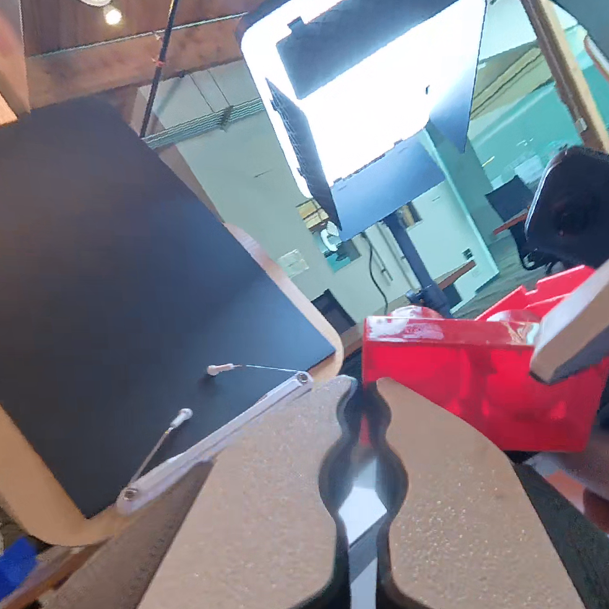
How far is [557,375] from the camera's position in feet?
0.338

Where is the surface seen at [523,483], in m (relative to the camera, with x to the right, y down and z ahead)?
(0.040, 0.032, 0.082)

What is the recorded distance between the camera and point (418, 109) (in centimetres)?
73.3

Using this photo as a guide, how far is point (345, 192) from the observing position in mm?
771

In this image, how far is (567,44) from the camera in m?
4.994

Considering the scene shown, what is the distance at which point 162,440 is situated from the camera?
455 mm

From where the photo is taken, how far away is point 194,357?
1.695 feet

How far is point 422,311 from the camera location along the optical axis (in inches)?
5.82

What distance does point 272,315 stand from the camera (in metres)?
0.560

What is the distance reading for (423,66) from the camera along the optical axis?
660mm
